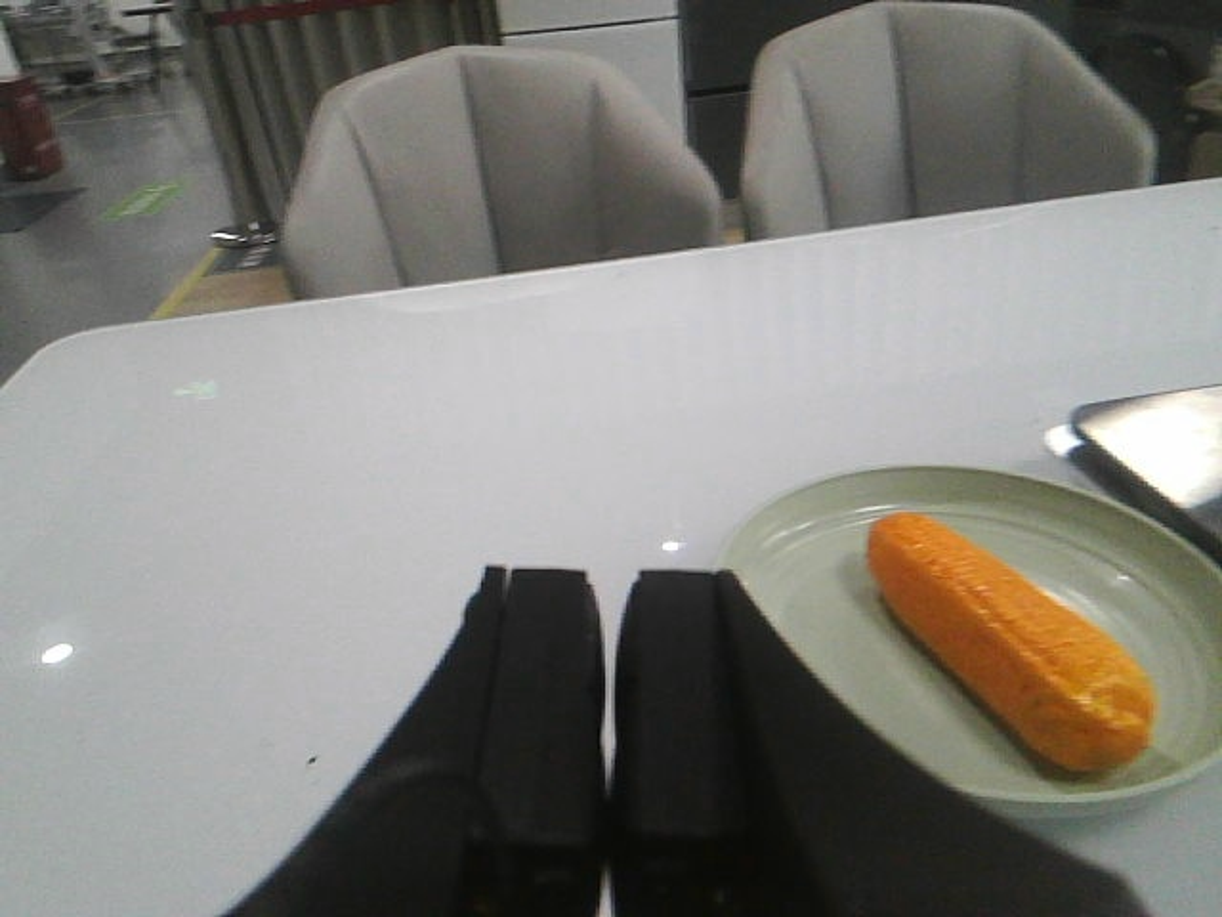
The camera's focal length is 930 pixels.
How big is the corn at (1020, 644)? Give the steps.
Physical span ≈ 12.7 cm
Edge pixels: (886, 516), (1136, 755)
Apparent span = √((1136 − 886)² + (755 − 516)²) = 346 px
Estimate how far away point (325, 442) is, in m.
0.59
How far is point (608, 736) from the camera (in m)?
0.21
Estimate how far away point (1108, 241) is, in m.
0.79
